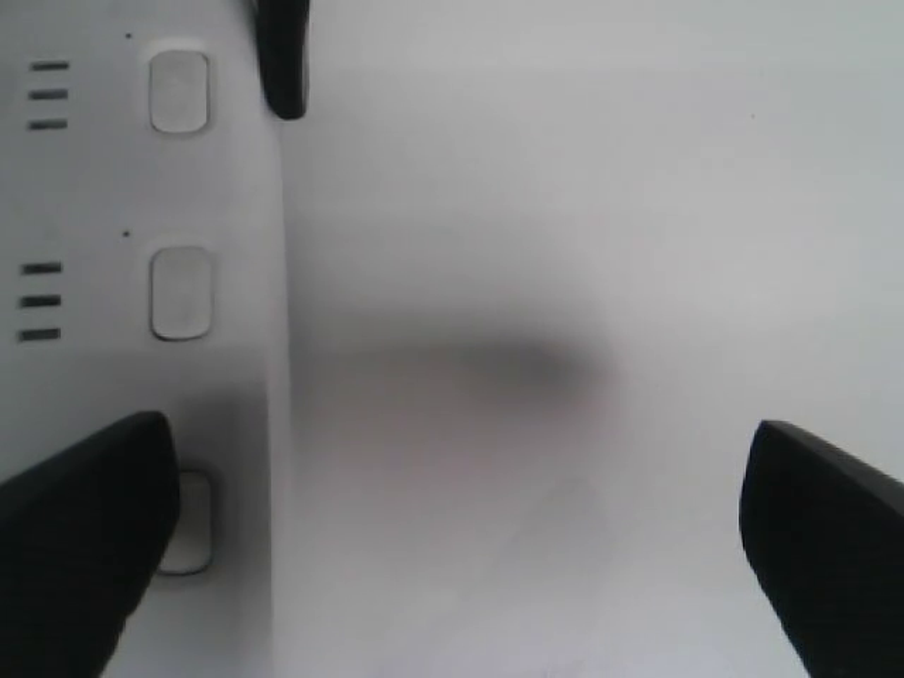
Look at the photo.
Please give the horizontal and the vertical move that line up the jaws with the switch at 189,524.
0.045m to the left, 0.001m down

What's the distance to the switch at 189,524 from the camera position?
0.117m

